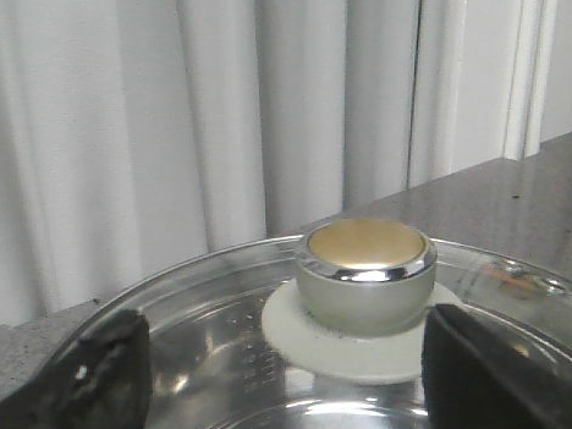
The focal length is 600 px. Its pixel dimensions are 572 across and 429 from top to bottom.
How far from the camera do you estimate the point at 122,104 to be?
0.492 m

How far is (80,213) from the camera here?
1.705 feet

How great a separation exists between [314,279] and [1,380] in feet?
1.134

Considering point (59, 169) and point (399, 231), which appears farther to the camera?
point (59, 169)

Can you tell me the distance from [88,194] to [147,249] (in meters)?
0.079

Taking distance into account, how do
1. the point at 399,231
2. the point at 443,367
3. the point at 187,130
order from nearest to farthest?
the point at 443,367
the point at 399,231
the point at 187,130

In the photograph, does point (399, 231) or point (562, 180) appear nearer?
point (399, 231)

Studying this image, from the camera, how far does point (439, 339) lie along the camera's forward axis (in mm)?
105

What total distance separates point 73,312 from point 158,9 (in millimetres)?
262

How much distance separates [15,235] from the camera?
50.9cm

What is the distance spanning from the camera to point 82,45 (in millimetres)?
466

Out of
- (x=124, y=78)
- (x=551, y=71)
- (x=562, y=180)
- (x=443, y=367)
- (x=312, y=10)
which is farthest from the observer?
(x=551, y=71)

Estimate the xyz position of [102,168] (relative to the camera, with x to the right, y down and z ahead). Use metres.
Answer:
(-0.157, -0.040, 0.513)

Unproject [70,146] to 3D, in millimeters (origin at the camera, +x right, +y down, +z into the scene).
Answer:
(-177, -56, 495)

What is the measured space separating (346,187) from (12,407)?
679 mm

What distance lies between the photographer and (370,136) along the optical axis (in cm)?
73.6

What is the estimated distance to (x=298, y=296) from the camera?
209 mm

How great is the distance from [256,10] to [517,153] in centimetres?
47.2

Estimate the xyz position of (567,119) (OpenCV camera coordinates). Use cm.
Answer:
(45.3, -15.4, 97.7)

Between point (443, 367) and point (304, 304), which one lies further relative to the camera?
point (304, 304)

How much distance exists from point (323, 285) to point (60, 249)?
40.3cm

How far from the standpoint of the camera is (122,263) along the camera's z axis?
0.559 m

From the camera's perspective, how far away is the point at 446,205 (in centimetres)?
72.1
